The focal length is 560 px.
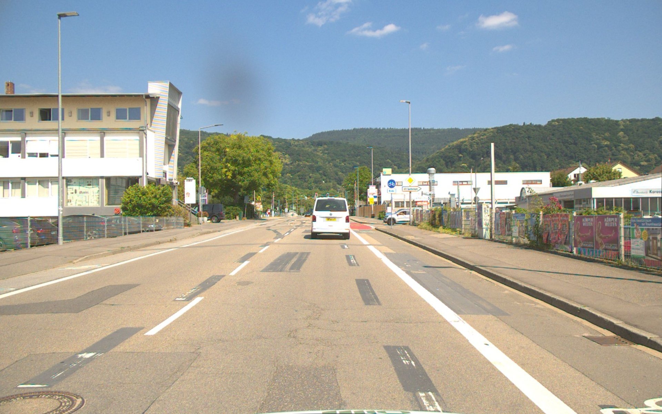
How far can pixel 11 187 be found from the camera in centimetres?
4951

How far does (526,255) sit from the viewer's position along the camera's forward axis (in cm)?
1585

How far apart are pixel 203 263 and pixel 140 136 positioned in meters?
37.8

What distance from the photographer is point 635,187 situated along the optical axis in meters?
62.6

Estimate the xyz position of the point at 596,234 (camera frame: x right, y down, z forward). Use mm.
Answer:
(6677, 765, 14300)

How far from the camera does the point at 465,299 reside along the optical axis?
9617 millimetres

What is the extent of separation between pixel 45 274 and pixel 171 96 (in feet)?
139

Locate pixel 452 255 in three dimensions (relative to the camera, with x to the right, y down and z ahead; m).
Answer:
(3.57, 1.51, 17.06)

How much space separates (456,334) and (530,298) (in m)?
3.61

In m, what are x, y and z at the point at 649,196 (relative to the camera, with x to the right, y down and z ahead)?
(35.22, -0.80, 62.70)

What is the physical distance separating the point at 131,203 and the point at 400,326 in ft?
146

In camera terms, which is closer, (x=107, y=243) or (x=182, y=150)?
(x=107, y=243)

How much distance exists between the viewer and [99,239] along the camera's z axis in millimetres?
27399

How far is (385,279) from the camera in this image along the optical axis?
12.4m

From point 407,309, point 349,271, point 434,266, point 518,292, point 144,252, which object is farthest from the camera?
point 144,252

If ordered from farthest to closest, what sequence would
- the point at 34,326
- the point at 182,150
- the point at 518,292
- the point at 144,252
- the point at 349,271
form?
1. the point at 182,150
2. the point at 144,252
3. the point at 349,271
4. the point at 518,292
5. the point at 34,326

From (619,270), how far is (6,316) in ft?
37.6

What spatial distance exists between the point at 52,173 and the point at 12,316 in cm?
4589

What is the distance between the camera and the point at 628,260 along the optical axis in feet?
41.8

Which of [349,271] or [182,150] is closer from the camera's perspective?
[349,271]

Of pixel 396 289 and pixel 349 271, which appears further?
pixel 349 271

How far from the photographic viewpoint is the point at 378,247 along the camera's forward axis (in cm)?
2203

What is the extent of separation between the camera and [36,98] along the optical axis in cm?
5100
